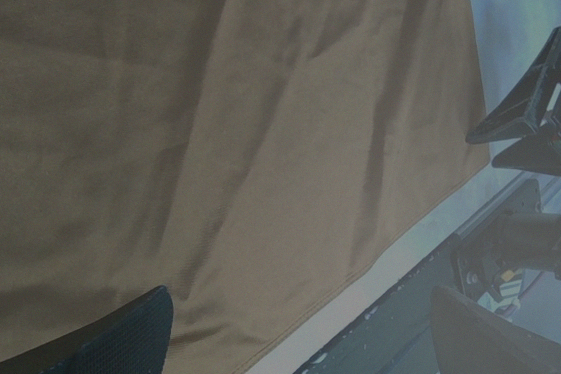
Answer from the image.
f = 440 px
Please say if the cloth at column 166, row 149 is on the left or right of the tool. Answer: Left
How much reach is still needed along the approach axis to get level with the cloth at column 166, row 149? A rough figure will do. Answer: 116 millimetres
